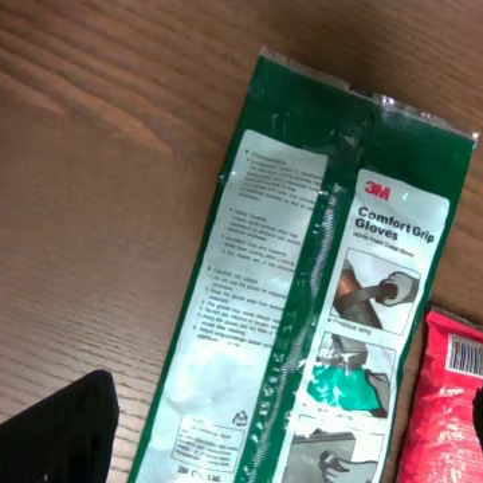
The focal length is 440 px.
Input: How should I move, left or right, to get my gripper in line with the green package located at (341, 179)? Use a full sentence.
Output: Horizontally, the green package located at (341, 179) is offset from the gripper to the right.
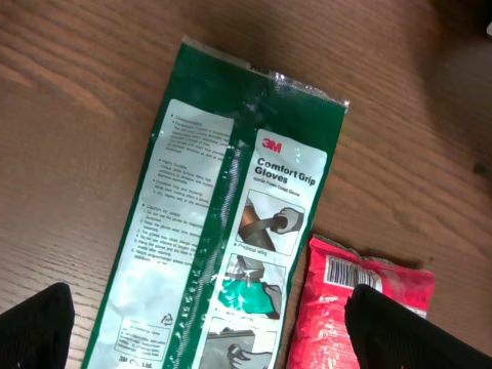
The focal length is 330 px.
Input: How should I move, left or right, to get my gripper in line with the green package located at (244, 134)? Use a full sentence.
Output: Horizontally, the green package located at (244, 134) is offset from the gripper to the right.
